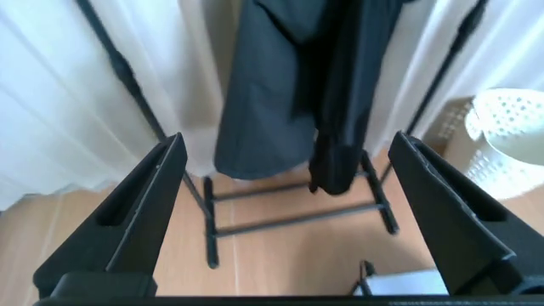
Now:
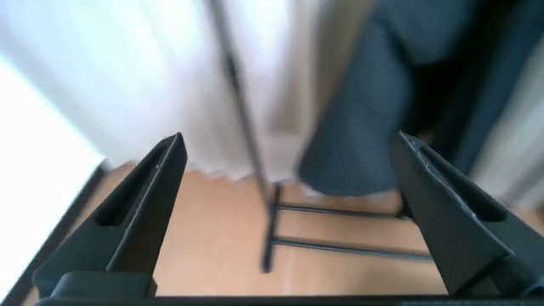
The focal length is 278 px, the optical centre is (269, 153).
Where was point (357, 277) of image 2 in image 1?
[299, 244]
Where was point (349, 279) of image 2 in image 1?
[293, 248]
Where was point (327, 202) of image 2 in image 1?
[256, 184]
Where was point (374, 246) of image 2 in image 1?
[308, 213]
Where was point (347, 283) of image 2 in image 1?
[292, 253]
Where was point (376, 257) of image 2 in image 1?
[311, 222]
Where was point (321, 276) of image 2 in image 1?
[267, 254]
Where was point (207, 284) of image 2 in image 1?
hidden
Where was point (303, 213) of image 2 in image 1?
[237, 200]
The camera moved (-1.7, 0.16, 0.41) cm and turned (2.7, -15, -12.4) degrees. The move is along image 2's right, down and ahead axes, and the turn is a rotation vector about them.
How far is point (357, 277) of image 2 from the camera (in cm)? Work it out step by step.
Same point in image 1: (299, 244)
Lens distortion: small
Without the rotation = (299, 244) rotated by (-2.7, 15, 12.4) degrees = (353, 277)
Shift in x = 353 - 357 = -4 px, too small to triangulate
Depth by eye ≈ 103.9 cm
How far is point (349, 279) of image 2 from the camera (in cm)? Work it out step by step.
Same point in image 1: (293, 248)
Lens distortion: small
Without the rotation = (293, 248) rotated by (-2.7, 15, 12.4) degrees = (346, 279)
Shift in x = 346 - 349 = -3 px, too small to triangulate
Depth by eye ≈ 103.7 cm
